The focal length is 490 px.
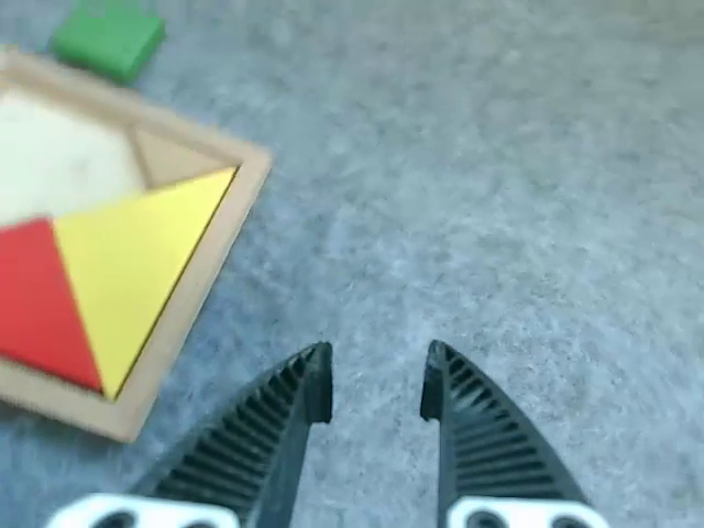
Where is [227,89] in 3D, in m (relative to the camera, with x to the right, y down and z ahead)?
(-0.064, -0.081, 0.232)

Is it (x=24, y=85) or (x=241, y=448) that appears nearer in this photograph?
(x=241, y=448)

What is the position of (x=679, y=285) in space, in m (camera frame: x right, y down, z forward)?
(0.152, 0.010, 0.240)

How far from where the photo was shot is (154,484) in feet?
0.27

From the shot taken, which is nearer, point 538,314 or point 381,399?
point 381,399

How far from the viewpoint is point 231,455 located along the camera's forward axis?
89 mm

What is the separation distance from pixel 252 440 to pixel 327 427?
9.3 cm

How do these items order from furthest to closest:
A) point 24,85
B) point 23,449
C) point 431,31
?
point 431,31 → point 24,85 → point 23,449

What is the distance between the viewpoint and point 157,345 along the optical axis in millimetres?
173

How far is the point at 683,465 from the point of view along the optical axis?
0.20 meters

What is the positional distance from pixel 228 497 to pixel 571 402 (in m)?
0.17

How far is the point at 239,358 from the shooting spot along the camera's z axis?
185 mm

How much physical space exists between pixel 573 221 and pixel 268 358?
0.523 ft

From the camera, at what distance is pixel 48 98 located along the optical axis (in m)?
0.21

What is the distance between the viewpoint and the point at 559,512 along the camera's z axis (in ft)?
0.25

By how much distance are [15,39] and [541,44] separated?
26.9 centimetres

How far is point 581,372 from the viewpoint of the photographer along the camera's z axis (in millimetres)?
211

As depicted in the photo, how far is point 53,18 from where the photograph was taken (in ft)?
0.74

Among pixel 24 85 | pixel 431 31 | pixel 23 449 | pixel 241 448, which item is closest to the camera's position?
pixel 241 448

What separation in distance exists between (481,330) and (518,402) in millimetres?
32

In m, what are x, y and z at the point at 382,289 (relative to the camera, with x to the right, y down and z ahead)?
(0.007, 0.011, 0.208)

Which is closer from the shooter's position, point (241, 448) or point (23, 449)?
point (241, 448)

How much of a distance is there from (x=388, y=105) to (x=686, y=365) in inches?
7.25
